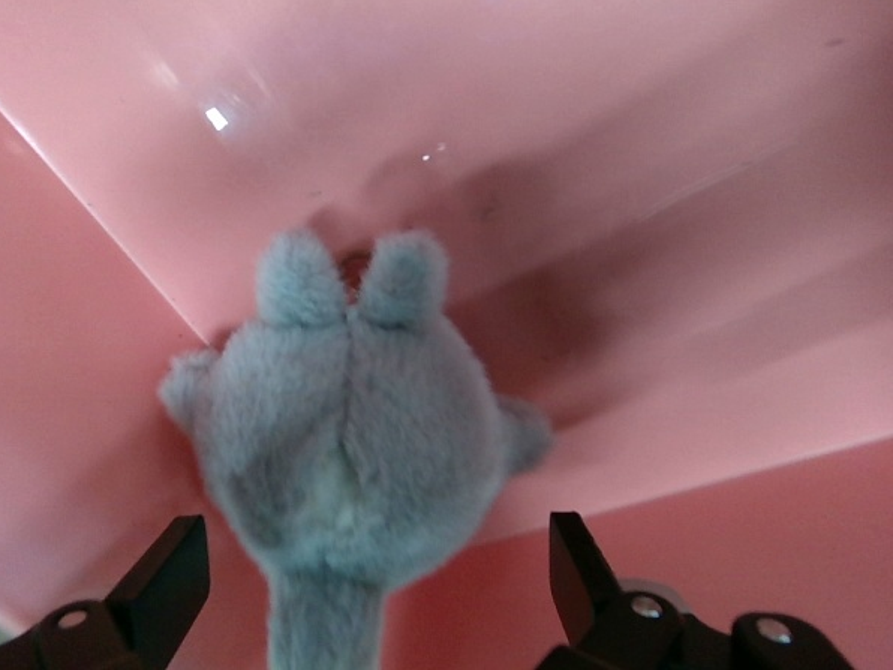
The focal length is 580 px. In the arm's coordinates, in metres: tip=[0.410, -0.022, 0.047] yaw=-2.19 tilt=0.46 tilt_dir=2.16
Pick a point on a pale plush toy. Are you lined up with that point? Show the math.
Pale plush toy: at (358, 444)
Going straight down, the gripper lands at: (378, 523)
Offset right in the image ≈ -0.002 m
Offset up in the image ≈ 0.035 m
Image right, in the arm's axes = (cos(yaw), sin(yaw)) = (cos(-2.19), sin(-2.19)) = (-0.580, -0.814)
Image up, in the arm's axes = (-sin(yaw), cos(yaw)) = (0.814, -0.580)
Move = offset right × image right + offset up × image up = -0.002 × (-0.580, -0.814) + 0.035 × (0.814, -0.580) = (0.030, -0.019) m
Target = tip + move = (0.410, -0.022) + (0.030, -0.019) = (0.440, -0.041) m
Distance to move = √(0.030² + (-0.019)²) = 0.036 m
Lined up (within 0.02 m)? 0.036 ≥ 0.02, so no
